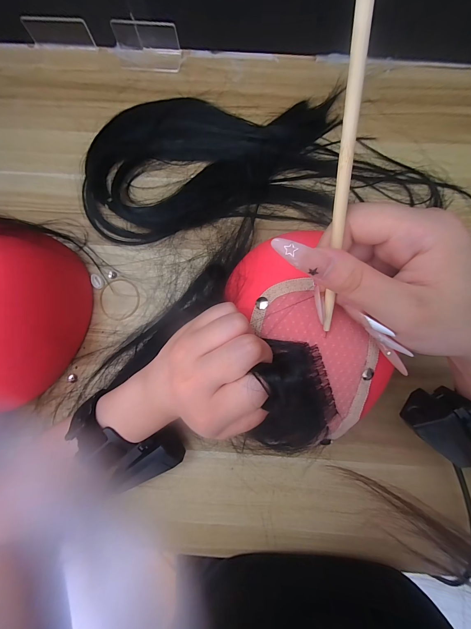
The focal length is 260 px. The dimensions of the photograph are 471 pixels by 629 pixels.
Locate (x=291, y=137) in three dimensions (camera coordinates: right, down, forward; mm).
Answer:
(70, -220, 322)

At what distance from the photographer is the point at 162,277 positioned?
0.302 metres

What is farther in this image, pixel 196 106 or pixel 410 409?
pixel 196 106

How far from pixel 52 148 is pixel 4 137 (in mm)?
69

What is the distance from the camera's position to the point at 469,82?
32.5 centimetres

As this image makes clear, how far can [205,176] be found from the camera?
319mm

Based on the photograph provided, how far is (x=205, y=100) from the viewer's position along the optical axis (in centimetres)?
33.8

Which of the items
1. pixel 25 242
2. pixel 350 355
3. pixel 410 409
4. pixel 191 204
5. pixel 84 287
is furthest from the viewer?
pixel 191 204

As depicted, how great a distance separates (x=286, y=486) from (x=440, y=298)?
24.0cm

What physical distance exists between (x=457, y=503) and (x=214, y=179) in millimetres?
428

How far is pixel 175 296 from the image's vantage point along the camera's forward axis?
0.297 metres

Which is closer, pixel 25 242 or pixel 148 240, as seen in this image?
pixel 25 242

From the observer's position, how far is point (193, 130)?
0.328 meters

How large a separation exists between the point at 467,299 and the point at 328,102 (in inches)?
13.06

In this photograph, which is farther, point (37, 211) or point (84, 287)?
point (37, 211)

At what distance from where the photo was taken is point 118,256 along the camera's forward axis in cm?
30.8

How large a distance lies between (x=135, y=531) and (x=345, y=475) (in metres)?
0.216

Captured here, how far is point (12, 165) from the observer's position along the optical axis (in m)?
0.325

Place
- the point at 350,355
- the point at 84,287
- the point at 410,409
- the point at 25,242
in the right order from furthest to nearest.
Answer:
the point at 84,287
the point at 25,242
the point at 410,409
the point at 350,355

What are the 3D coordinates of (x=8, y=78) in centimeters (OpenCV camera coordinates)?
(-30.7, -32.0, 35.7)

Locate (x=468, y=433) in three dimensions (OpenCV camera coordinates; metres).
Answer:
(0.177, 0.090, 0.191)

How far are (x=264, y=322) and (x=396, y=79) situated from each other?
39.1 cm

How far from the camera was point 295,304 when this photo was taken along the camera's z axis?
0.171m
